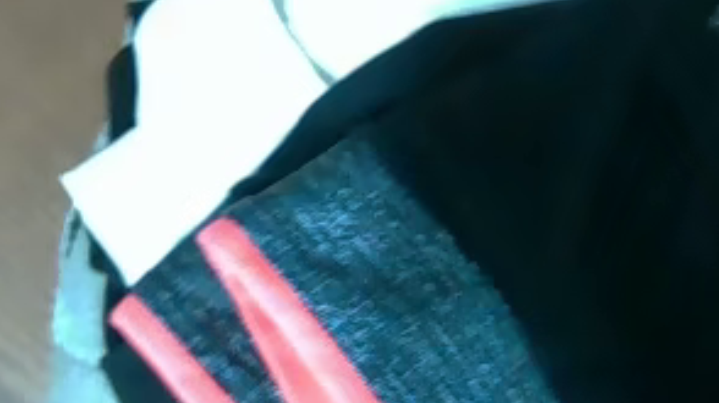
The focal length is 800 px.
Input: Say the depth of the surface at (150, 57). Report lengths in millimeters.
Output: 261
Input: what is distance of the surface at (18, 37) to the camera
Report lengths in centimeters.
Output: 37
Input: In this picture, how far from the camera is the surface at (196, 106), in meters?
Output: 0.26
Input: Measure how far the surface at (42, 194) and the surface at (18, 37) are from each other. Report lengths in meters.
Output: 0.07
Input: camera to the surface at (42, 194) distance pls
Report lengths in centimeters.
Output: 36
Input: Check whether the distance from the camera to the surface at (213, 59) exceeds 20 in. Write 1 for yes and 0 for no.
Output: 0
